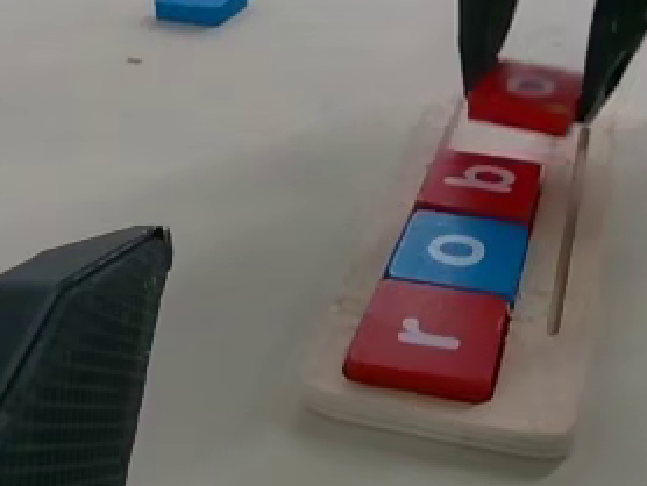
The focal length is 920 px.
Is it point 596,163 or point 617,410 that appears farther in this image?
point 596,163

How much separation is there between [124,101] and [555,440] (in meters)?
0.223

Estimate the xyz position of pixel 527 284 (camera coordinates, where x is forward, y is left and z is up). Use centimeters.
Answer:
(23.6, -5.3, -1.1)

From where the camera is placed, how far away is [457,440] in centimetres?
20.3

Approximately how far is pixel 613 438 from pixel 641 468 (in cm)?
1.1

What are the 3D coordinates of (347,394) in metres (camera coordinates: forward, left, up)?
(0.208, -0.006, -0.034)

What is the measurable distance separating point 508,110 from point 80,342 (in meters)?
0.224

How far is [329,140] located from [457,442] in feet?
0.469

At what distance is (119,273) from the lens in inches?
3.47

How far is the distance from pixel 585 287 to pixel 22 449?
0.623 ft

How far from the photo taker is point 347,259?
0.266 metres

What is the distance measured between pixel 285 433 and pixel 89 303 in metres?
0.138

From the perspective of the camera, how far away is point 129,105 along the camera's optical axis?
1.151ft

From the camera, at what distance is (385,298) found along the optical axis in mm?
226

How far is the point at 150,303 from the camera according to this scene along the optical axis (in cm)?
9.8

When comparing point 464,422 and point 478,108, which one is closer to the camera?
point 464,422

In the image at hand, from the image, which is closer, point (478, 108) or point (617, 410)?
point (617, 410)

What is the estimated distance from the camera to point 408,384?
0.204 metres

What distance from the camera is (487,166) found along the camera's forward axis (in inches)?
10.66

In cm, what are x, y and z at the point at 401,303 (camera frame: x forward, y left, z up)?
(22.3, -1.9, -1.5)

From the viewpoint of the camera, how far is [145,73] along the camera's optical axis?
14.75 inches
